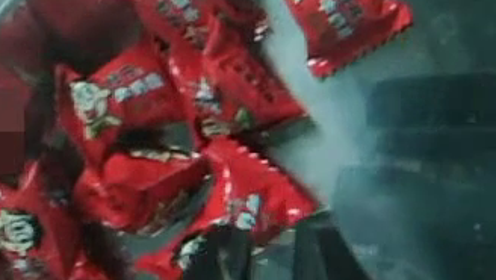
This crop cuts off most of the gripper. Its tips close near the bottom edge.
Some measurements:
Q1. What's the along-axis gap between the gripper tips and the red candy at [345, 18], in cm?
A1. around 6.9 cm

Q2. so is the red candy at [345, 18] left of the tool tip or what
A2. no

